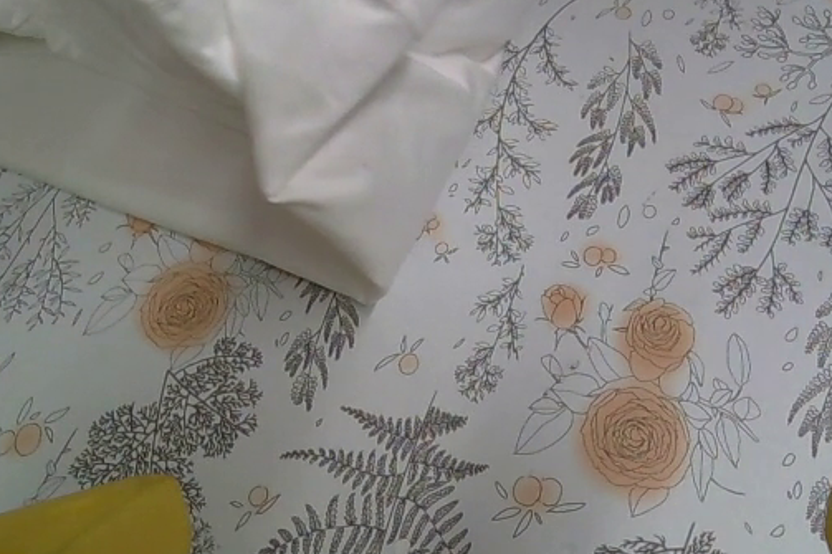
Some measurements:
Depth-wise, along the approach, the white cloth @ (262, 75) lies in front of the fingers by 13.4 centimetres.
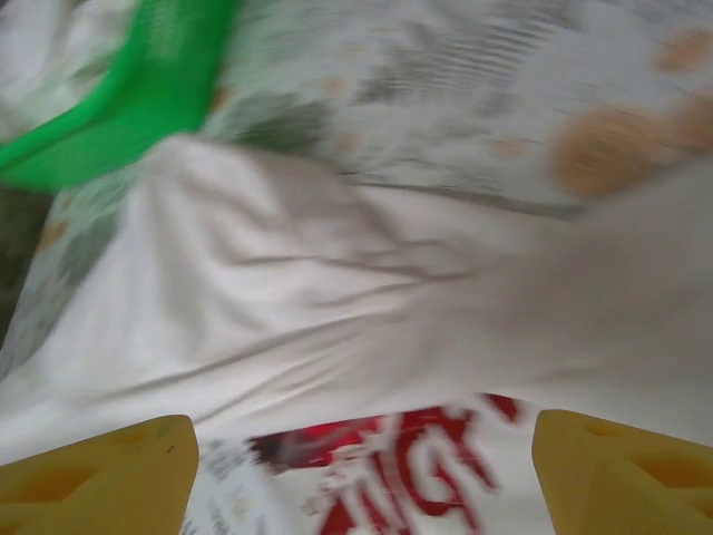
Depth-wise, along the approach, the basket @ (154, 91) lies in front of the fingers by 30.4 centimetres.
